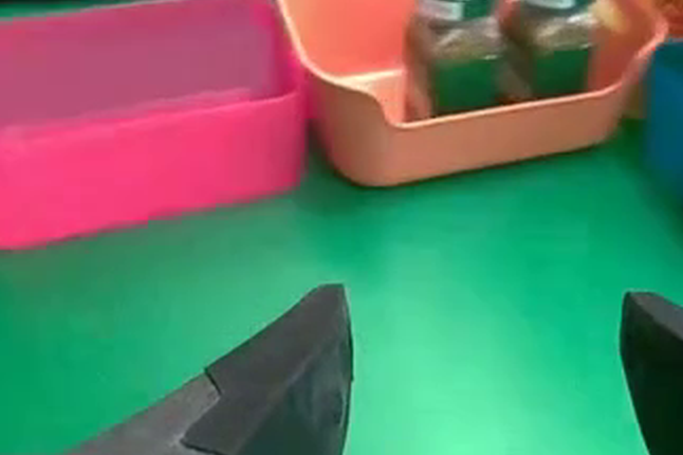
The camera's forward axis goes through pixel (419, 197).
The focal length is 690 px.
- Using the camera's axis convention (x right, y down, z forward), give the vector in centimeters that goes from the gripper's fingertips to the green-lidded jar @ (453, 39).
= (0.3, -10.0, 23.9)
